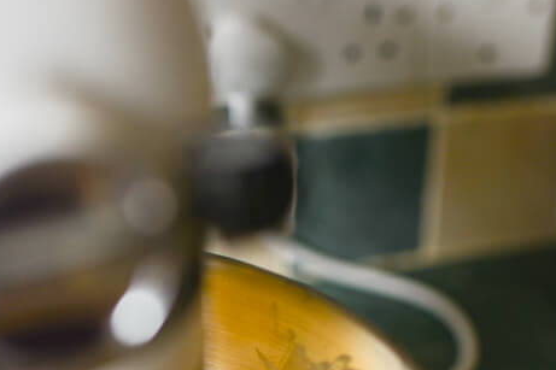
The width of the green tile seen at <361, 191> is 10.4 cm.
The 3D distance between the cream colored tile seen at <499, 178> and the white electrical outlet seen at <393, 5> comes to 15.5 cm.
